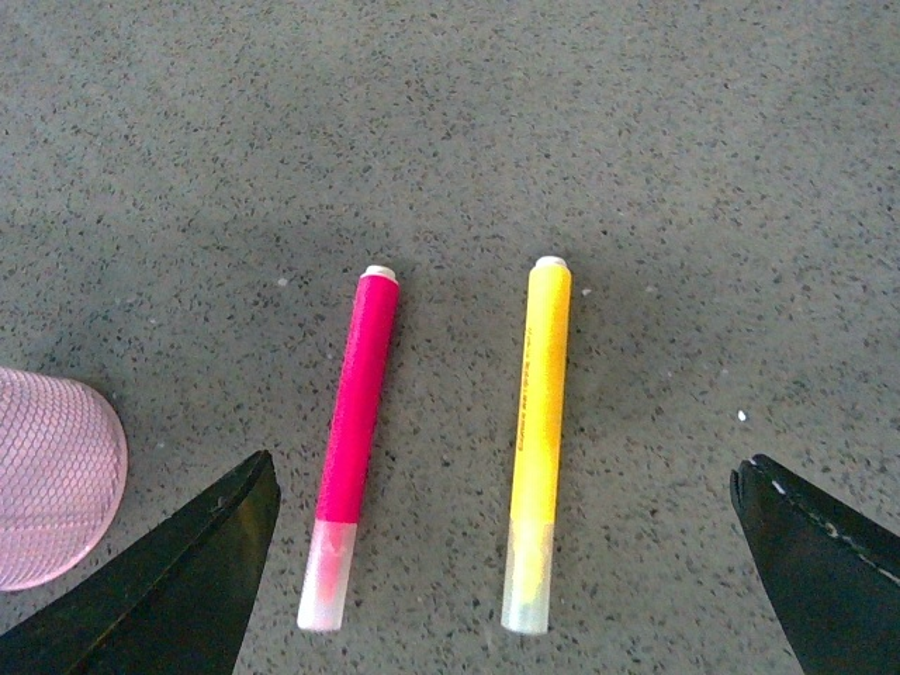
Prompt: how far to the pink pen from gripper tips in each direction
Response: Left: 4.5 centimetres, then down: 6.7 centimetres, then forward: 7.3 centimetres.

